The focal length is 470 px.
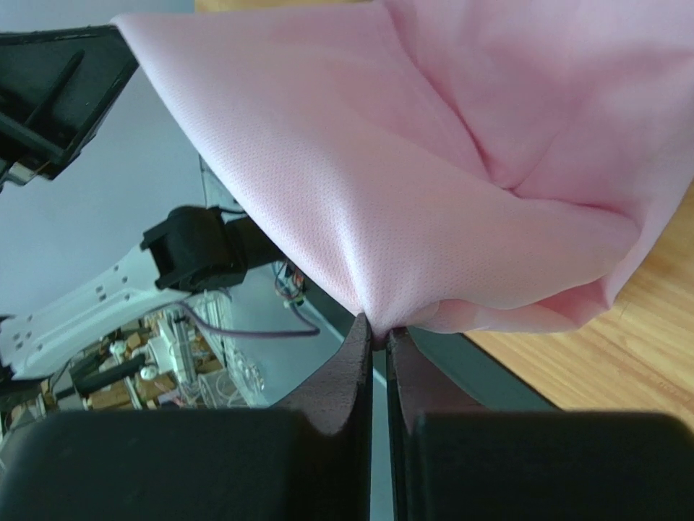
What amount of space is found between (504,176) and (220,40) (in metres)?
0.156

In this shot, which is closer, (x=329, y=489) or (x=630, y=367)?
(x=329, y=489)

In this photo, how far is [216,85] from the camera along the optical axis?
0.198m

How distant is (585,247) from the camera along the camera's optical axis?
182 mm

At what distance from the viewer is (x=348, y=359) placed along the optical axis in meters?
0.100

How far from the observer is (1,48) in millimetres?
251

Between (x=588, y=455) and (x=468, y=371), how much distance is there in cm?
35.3

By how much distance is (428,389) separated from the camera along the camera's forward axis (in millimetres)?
82

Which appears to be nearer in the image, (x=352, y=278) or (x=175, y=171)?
(x=352, y=278)

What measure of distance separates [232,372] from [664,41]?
991 millimetres

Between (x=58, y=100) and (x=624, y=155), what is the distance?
0.963ft

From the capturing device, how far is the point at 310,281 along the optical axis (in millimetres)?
575

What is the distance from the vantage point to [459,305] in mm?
152

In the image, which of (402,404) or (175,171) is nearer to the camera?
(402,404)

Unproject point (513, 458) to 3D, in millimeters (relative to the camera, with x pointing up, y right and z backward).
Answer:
(-13, 11, -30)

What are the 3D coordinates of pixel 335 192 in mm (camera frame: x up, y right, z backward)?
(23, -4, -159)

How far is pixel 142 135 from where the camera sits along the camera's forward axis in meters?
0.746
